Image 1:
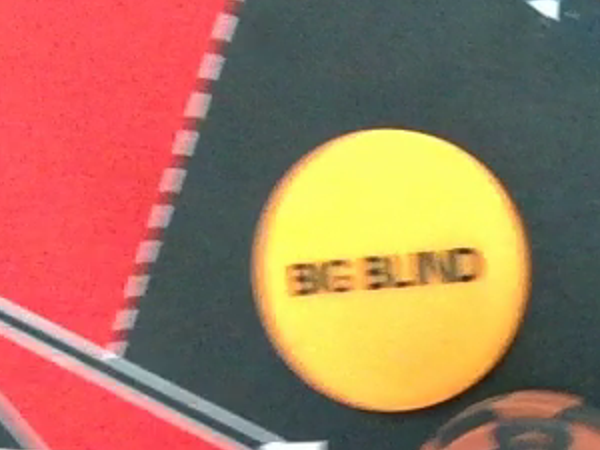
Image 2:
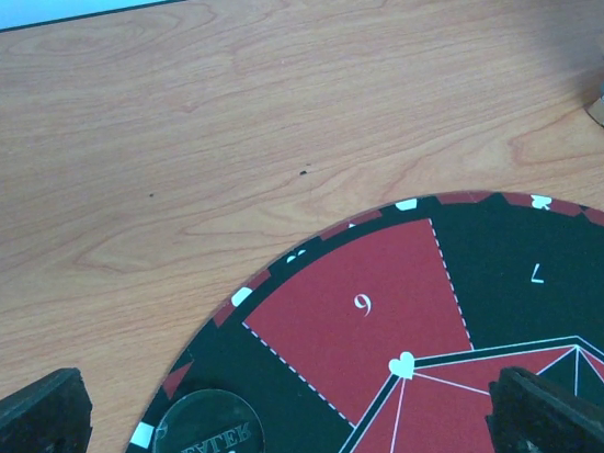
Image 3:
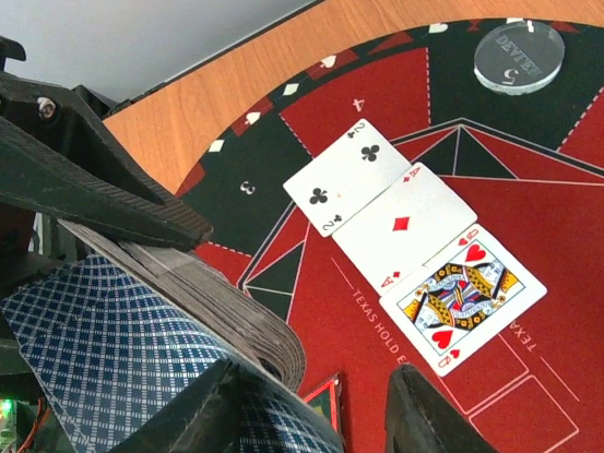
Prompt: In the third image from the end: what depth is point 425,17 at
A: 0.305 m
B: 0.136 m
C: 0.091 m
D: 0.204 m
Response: B

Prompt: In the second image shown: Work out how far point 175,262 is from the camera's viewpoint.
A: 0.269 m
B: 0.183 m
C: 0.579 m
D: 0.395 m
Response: A

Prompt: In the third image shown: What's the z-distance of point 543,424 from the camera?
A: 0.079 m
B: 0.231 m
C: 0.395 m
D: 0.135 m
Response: B

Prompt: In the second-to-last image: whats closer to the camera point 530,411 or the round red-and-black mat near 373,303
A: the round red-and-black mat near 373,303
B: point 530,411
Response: B

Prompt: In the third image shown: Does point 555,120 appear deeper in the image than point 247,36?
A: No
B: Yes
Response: A

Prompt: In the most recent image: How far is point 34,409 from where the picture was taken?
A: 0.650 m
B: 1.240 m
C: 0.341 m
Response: C

